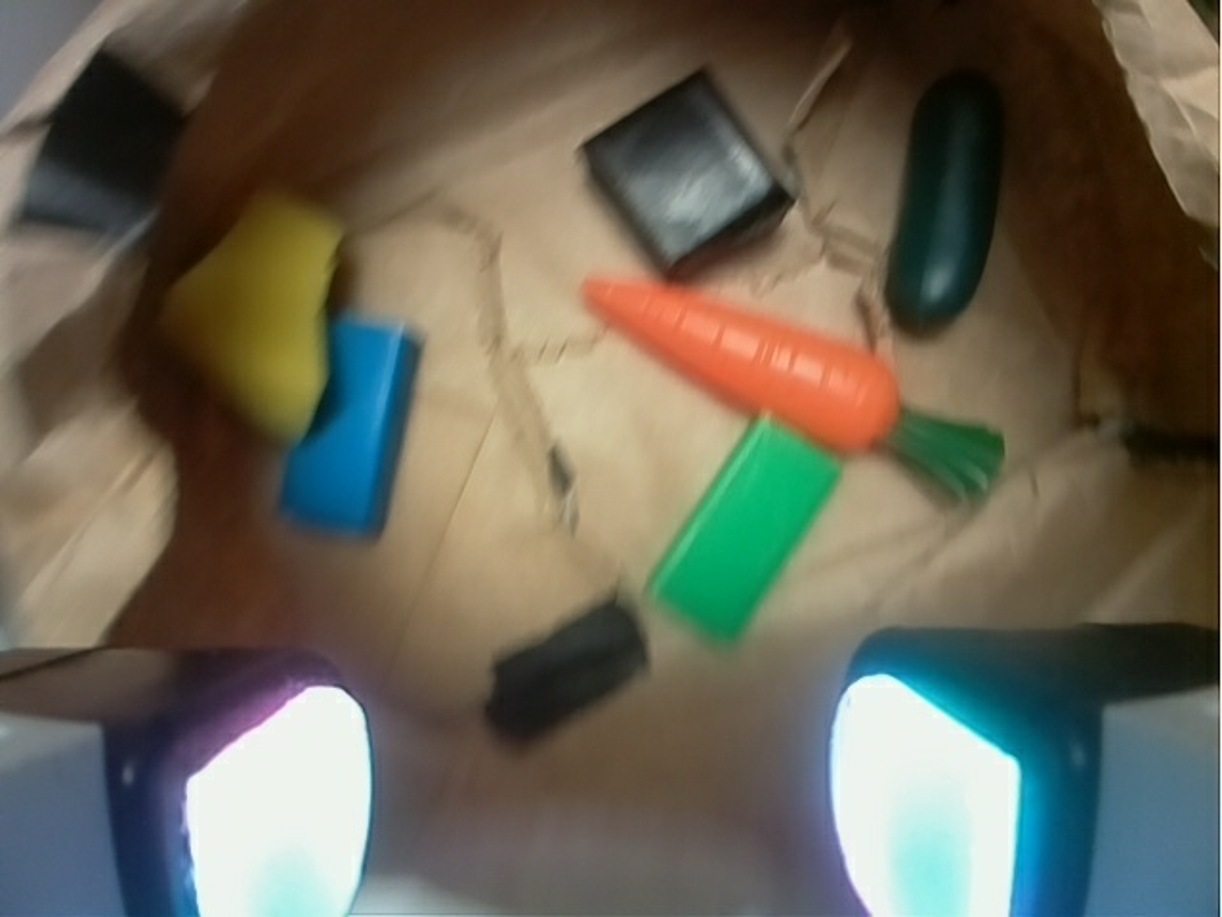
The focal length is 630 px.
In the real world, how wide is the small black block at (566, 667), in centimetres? 2.6 centimetres
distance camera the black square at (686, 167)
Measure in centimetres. 18.1 centimetres
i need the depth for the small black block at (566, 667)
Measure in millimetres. 199 millimetres
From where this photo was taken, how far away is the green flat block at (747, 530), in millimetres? 188 millimetres
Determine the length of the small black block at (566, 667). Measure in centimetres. 5.8 centimetres
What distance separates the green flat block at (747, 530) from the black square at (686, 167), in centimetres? 10.8 centimetres
